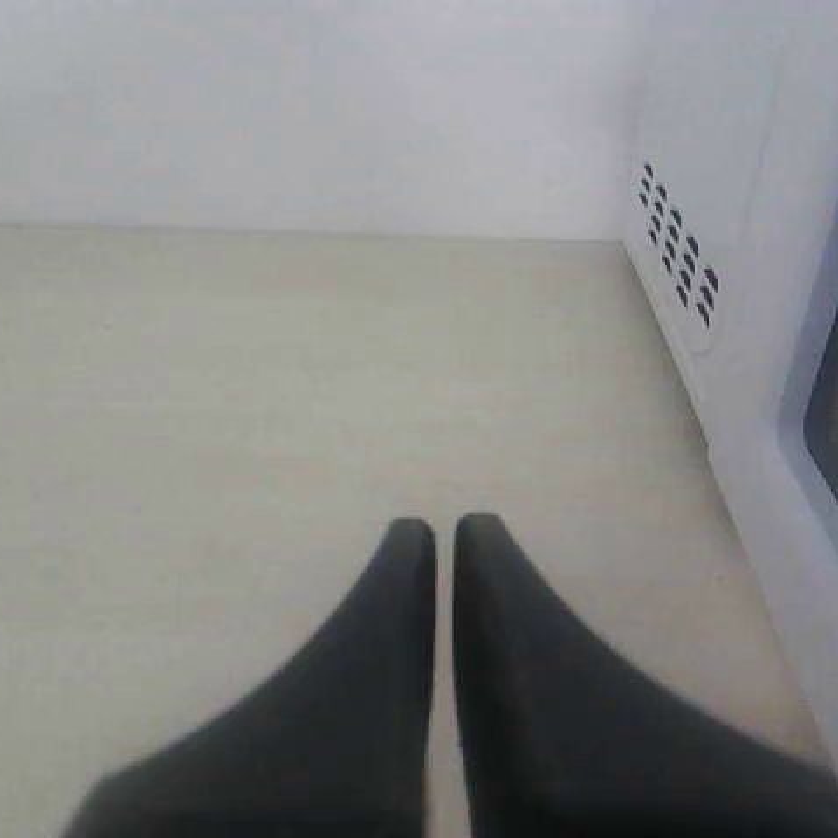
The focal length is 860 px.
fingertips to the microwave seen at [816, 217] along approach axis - 19.9 cm
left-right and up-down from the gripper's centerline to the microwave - right 12.6 cm, then up 2.0 cm
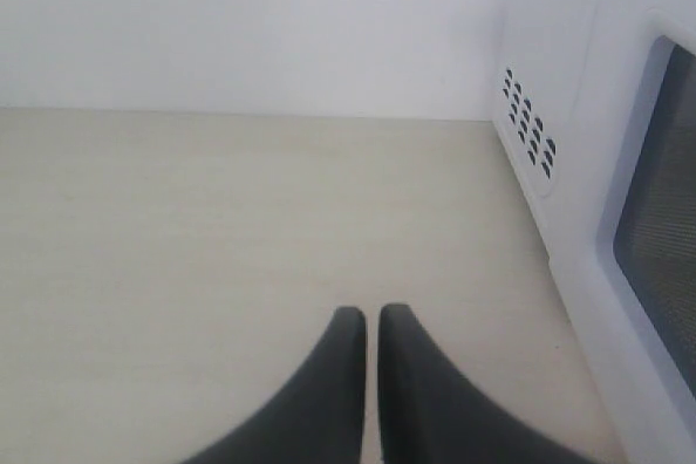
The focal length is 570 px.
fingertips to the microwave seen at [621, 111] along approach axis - 19.8 cm
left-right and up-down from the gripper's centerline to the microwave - right 12.7 cm, then up 1.6 cm
